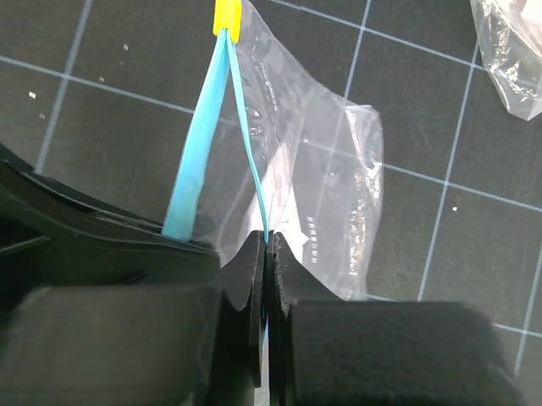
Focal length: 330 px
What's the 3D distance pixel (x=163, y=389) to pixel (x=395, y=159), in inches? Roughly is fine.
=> Measured in 3D, the distance from pixel (x=163, y=389) to pixel (x=395, y=159) is 11 in.
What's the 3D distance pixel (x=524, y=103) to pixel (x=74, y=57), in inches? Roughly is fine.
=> Measured in 3D, the distance from pixel (x=524, y=103) to pixel (x=74, y=57) is 15 in.
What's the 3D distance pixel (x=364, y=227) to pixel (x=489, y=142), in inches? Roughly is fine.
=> Measured in 3D, the distance from pixel (x=364, y=227) to pixel (x=489, y=142) is 5 in.
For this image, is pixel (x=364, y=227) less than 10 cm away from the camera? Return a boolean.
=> false
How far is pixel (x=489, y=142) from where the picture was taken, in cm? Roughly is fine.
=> Pixel (x=489, y=142) has a depth from the camera of 29 cm.
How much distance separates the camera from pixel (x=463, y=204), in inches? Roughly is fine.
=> Relative to the camera, pixel (x=463, y=204) sits at a depth of 11 in.
